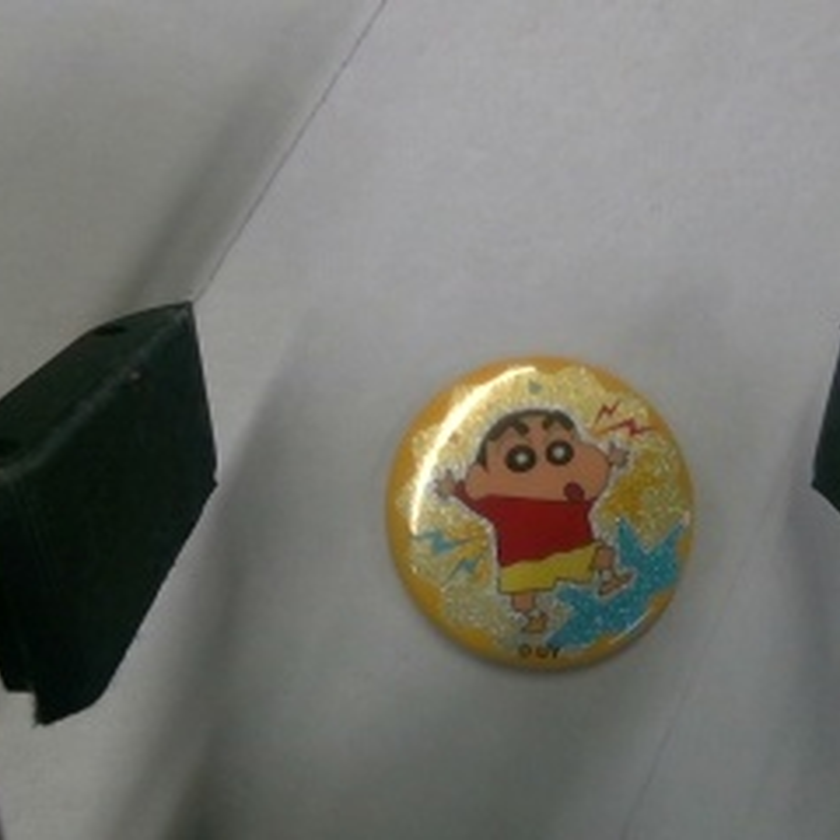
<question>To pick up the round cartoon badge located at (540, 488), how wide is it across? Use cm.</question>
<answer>approximately 4.3 centimetres</answer>
